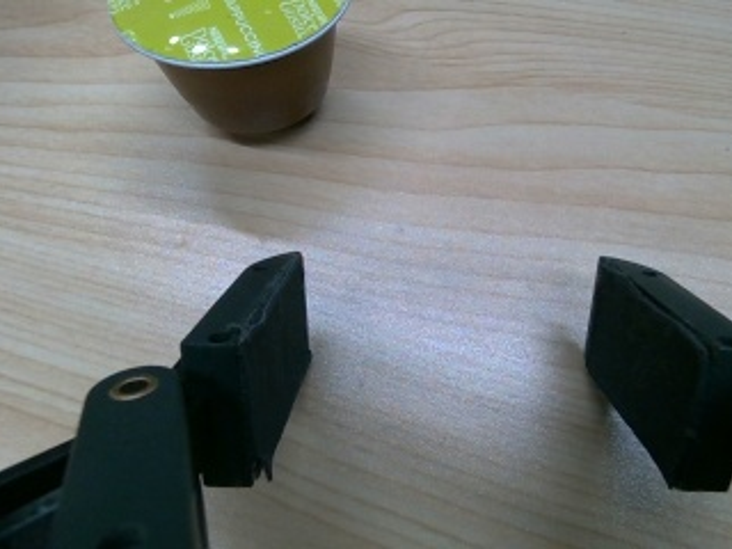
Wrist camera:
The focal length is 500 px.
Please report the distance between the lens and the surface at (566,245). Answer: 11.8 centimeters
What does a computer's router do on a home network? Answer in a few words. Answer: Directs data between devices and the internet
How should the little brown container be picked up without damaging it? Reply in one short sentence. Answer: Grip it gently by its sides so the foil top isn't punctured.
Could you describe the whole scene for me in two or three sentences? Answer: Two black gripper fingers are held apart over a light wood-grain surface, with nothing between them. Beyond the left finger, near the top of the view, sits a brown coffee capsule with a green printed lid that is partly cut off by the edge of the photo.
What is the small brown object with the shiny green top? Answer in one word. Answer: Capsule
